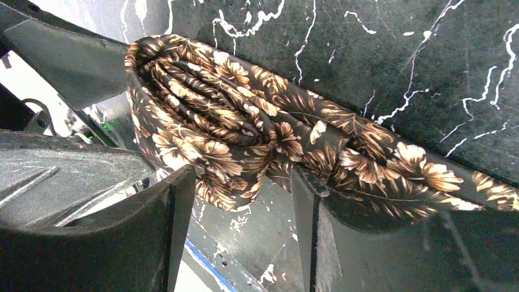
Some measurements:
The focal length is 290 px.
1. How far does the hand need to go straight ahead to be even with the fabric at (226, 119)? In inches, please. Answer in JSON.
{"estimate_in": 0.4}
